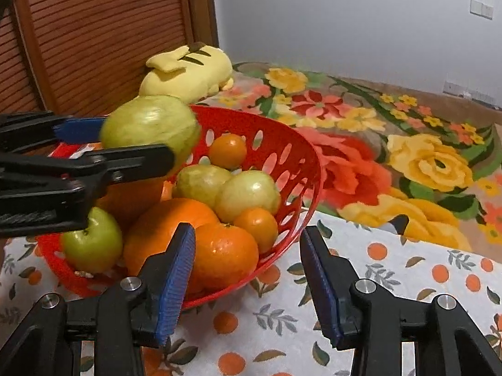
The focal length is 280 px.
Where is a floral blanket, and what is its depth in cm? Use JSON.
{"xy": [452, 163], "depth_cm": 73.1}
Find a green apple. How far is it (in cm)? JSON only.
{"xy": [92, 250], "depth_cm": 16.5}
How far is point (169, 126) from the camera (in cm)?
16.5
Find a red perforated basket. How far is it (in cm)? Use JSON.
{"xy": [278, 150], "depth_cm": 26.9}
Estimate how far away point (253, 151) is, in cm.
29.3
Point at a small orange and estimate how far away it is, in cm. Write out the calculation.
Location: (227, 150)
Opposite edges: (211, 145), (245, 157)
Span in the image = √((245 − 211)² + (157 − 145)²) = 36 px
Actual span ≈ 3.7 cm
Depth = focal length × actual span / span in the image = 280 × 3.7 / 36 = 28.8 cm
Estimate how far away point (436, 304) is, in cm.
6.4
